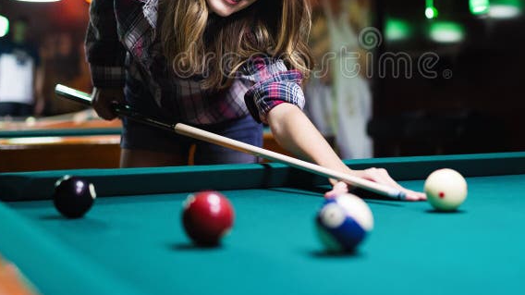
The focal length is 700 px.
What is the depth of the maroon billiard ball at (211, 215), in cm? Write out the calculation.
Opposite edges: (208, 190), (208, 247)
True size ≈ 8.0 cm
Apparent size = 247 - 190 = 57 px
Depth = focal length * true size / apparent size = 700 * 8.0 / 57 = 98.2 cm
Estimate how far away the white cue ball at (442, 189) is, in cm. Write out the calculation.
Opposite edges: (423, 189), (467, 189)
True size ≈ 8.3 cm
Apparent size = 467 - 423 = 44 px
Depth = focal length * true size / apparent size = 700 * 8.3 / 44 = 132.0 cm
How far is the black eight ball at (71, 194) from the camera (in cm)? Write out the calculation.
Opposite edges: (52, 197), (96, 197)
True size ≈ 7.4 cm
Apparent size = 96 - 52 = 44 px
Depth = focal length * true size / apparent size = 700 * 7.4 / 44 = 117.7 cm
